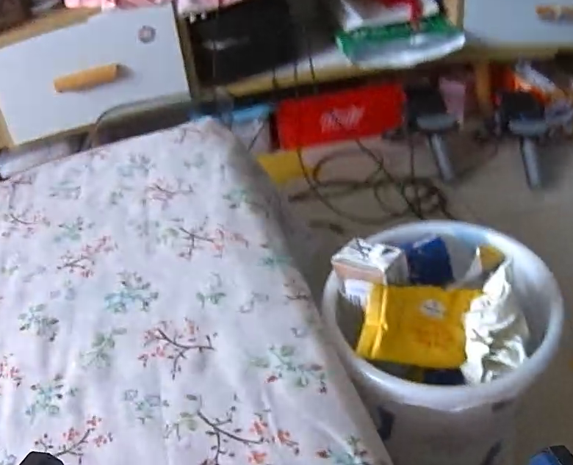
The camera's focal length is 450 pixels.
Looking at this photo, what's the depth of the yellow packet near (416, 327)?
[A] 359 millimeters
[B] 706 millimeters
A
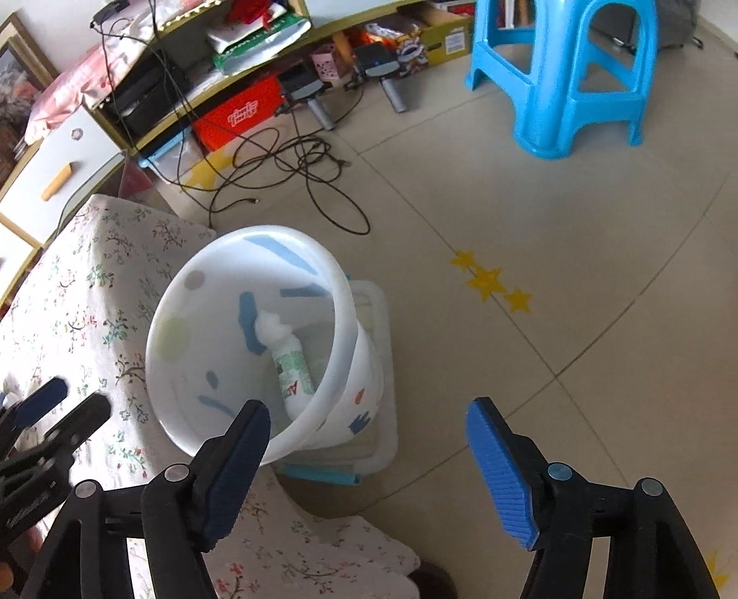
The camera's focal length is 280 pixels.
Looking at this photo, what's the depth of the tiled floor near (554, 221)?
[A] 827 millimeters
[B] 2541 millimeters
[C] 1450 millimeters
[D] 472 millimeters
D
